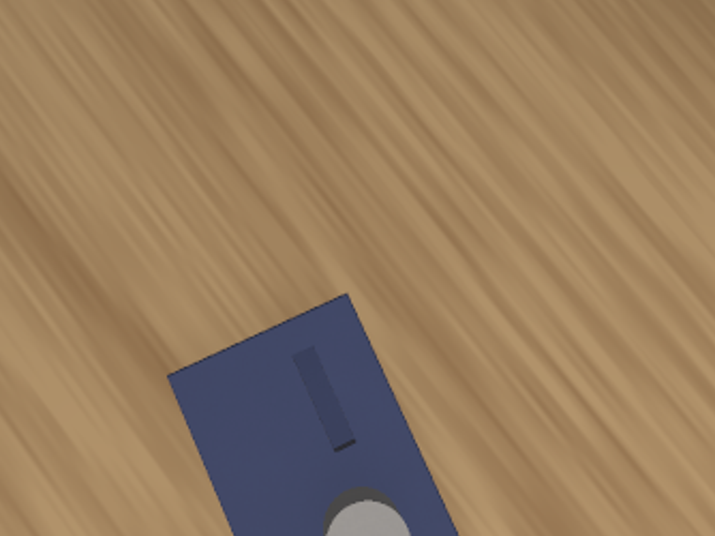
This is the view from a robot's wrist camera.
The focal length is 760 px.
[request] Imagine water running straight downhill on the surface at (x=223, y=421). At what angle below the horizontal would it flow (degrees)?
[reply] 0
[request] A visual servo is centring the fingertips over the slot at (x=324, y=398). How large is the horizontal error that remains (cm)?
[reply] 3
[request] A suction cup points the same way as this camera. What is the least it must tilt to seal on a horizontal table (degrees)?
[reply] 6
